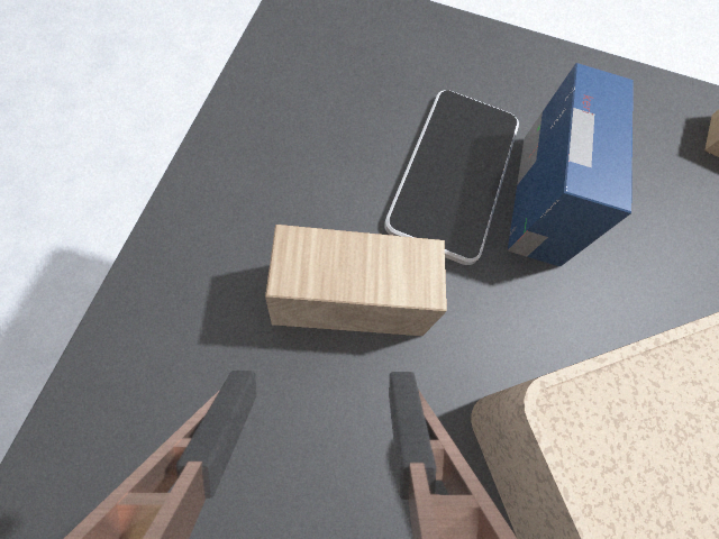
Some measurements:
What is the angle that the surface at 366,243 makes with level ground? 0°
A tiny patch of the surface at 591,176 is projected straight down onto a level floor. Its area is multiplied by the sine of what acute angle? 90°
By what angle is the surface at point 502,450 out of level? 90°
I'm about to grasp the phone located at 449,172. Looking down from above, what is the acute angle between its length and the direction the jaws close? 70°
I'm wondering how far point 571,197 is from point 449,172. 9.9 centimeters
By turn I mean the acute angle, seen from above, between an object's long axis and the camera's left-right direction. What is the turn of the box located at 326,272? 3°
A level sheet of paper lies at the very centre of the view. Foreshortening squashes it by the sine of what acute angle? 66°
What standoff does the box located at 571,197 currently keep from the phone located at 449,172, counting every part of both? 0.8 centimeters
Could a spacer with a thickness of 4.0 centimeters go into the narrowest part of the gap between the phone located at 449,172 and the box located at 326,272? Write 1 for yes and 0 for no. 0
